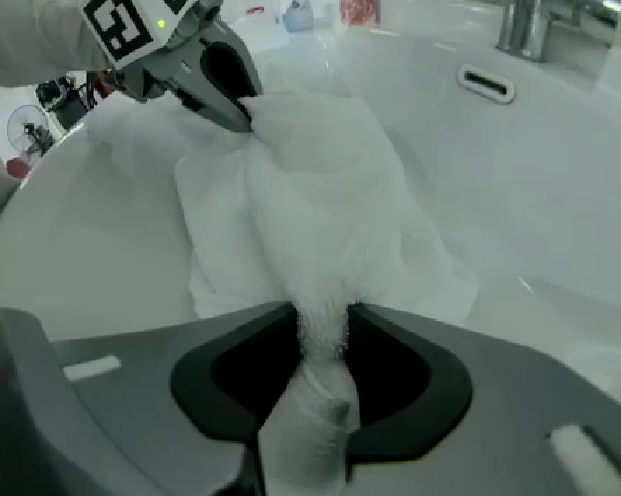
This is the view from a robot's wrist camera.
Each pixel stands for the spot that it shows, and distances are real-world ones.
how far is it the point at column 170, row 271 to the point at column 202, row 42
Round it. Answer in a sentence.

The point at column 170, row 271 and the point at column 202, row 42 sit about 8 in from each other.

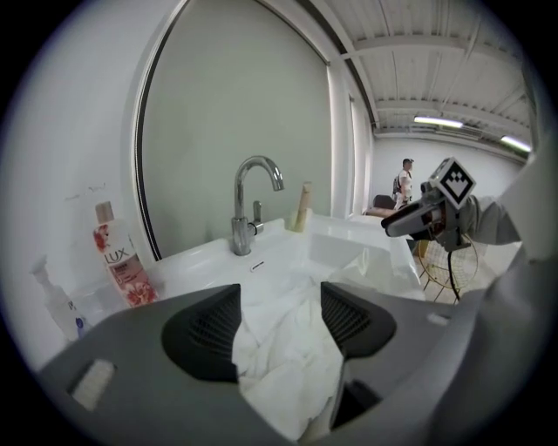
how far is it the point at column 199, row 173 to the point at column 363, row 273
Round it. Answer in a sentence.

The point at column 199, row 173 and the point at column 363, row 273 sit about 27 in from each other.

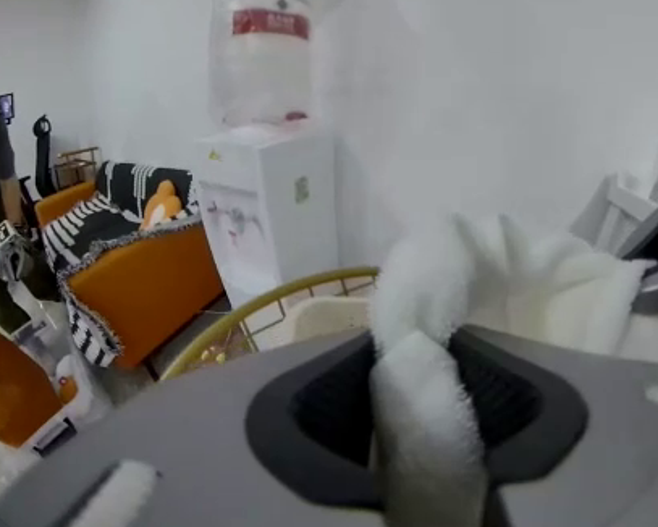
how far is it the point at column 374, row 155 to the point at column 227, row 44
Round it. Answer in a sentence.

The point at column 374, row 155 and the point at column 227, row 44 sit about 18 in from each other.

